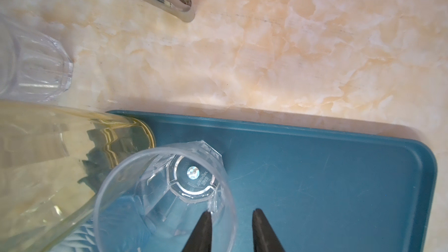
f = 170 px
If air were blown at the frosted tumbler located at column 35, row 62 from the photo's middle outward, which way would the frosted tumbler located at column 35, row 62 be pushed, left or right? left
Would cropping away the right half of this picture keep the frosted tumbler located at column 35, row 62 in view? yes
